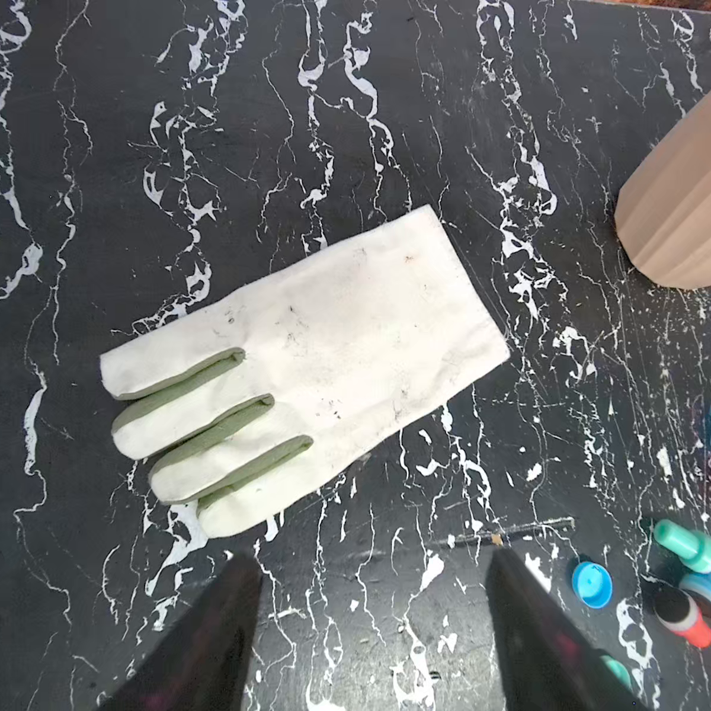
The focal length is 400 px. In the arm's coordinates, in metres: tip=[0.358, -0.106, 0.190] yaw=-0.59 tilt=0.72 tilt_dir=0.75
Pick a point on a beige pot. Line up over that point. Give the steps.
Beige pot: at (708, 218)
Where the gripper would land: (327, 493)
Offset right in the picture: about 0.238 m
Offset up in the picture: about 0.162 m
Picture right, in the arm's axes = (cos(yaw), sin(yaw)) = (cos(-0.59), sin(-0.59)) = (0.831, -0.556)
Picture up, in the arm's axes = (-sin(yaw), cos(yaw)) = (0.556, 0.831)
Move = offset right * picture right + offset up * picture up = 0.238 * (0.831, -0.556) + 0.162 * (0.556, 0.831) = (0.288, 0.002) m
Target = tip + move = (0.358, -0.106) + (0.288, 0.002) = (0.646, -0.104) m
Length of the move = sqrt(0.288^2 + 0.002^2) = 0.288 m
Lined up already (within 0.02 m)? 0.288 >= 0.02, so no
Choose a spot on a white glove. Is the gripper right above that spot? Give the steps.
White glove: at (345, 344)
Where the gripper would land: (327, 493)
Offset right in the picture: about 0.009 m
Offset up in the picture: about 0.093 m
Picture right, in the arm's axes = (cos(yaw), sin(yaw)) = (cos(-0.59), sin(-0.59)) = (0.831, -0.556)
Picture up, in the arm's axes = (-sin(yaw), cos(yaw)) = (0.556, 0.831)
Move = offset right * picture right + offset up * picture up = 0.009 * (0.831, -0.556) + 0.093 * (0.556, 0.831) = (0.059, 0.072) m
Target = tip + move = (0.358, -0.106) + (0.059, 0.072) = (0.417, -0.034) m
Length of the move = sqrt(0.059^2 + 0.072^2) = 0.093 m
Lined up (within 0.02 m)? 0.093 >= 0.02, so no
